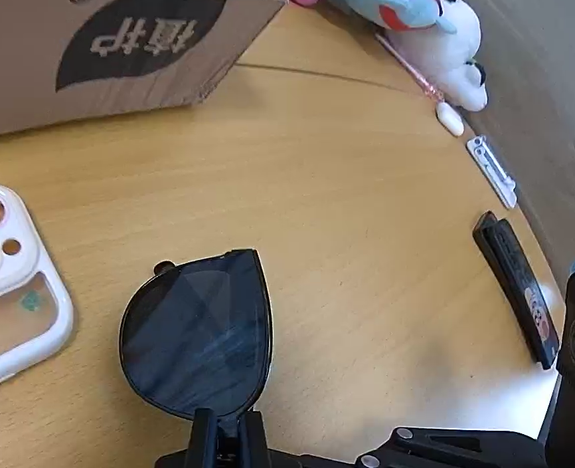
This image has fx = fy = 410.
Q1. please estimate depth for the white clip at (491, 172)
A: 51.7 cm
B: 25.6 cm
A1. A

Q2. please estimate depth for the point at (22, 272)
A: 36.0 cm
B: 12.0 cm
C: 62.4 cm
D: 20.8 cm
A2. B

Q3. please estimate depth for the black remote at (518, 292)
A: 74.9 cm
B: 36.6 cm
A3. B

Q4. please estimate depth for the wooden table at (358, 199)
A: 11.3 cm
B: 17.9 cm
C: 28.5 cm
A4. C

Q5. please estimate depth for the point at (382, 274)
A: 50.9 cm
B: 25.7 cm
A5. B

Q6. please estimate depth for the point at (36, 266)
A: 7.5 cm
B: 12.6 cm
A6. B

